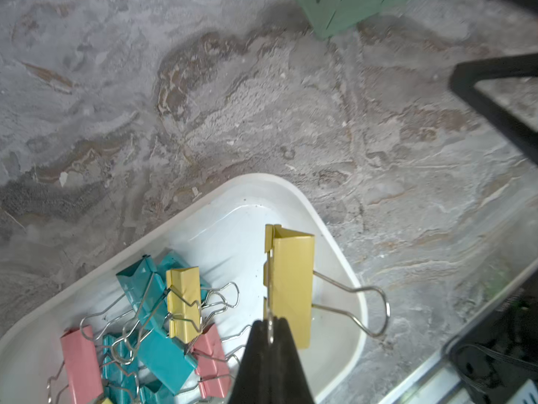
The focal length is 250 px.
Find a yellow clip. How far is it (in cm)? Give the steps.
Pixel: (183, 279)
Edge pixels: (167, 306), (199, 305)
Apparent size = √((199 - 167)² + (306 - 305)²) = 32 px
True size ≈ 2.5 cm
Depth = focal length · true size / apparent size = 250 · 2.5 / 32 = 19.5 cm
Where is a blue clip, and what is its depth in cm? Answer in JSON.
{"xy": [155, 386], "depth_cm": 20.7}
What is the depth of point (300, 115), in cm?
27.9
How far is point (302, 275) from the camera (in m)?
0.107
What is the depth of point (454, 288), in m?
0.286
